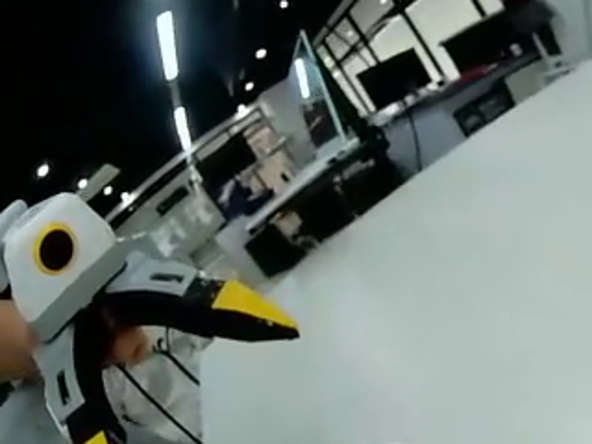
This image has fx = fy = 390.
Of pixel (576, 189) and pixel (357, 2), the more remote from the camera is pixel (357, 2).
Pixel (583, 148) appears at a camera distance of 0.4 metres.
From the lens, pixel (163, 115) is about 4.2 metres away.
The camera depth at pixel (234, 174) is 3.5 metres.
Pixel (298, 350) is at a depth of 0.4 metres.
Seen from the camera, pixel (185, 23) lies at a depth of 3.0 metres.
Measured in 3D, the distance from pixel (234, 174) to pixel (298, 350) is 3.2 metres.
